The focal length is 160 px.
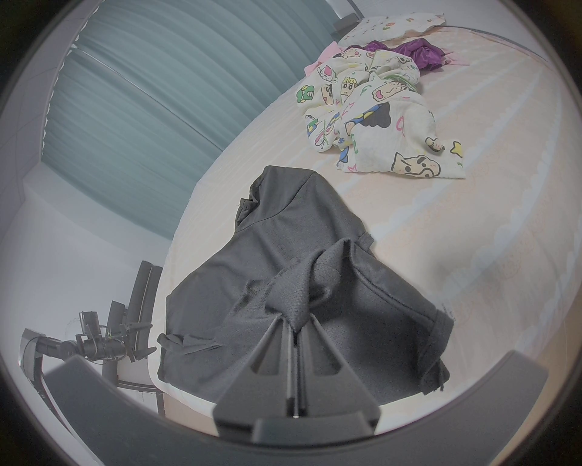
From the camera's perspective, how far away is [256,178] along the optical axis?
0.334 m

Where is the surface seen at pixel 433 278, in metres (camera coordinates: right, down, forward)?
(0.108, 0.034, 0.091)

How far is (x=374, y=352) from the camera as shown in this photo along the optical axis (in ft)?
0.284

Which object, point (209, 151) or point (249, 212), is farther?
point (209, 151)

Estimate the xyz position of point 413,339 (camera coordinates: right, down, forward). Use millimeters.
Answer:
(82, 70, 76)

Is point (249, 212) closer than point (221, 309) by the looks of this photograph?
No

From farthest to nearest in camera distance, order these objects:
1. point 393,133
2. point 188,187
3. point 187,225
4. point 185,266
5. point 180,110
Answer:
point 188,187, point 180,110, point 187,225, point 185,266, point 393,133

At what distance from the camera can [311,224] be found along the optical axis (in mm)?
188

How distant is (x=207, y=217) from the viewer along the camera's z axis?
50.6 cm

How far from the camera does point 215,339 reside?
7.20 inches

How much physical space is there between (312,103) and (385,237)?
310 millimetres

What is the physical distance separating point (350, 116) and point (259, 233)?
202mm

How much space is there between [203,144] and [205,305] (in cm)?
166.3

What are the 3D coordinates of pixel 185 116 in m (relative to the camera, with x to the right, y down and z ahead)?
(-0.993, -1.096, 1.088)

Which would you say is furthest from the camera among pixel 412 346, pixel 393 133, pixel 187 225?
pixel 187 225

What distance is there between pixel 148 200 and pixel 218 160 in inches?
55.83

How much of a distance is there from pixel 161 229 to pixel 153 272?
67.8cm

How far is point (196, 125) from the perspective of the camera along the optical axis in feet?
3.868

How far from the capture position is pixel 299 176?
0.236 m

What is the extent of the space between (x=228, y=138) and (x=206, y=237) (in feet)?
4.555

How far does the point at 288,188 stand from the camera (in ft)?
0.809

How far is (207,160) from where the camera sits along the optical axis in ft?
4.802

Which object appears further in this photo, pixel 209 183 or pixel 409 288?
pixel 209 183
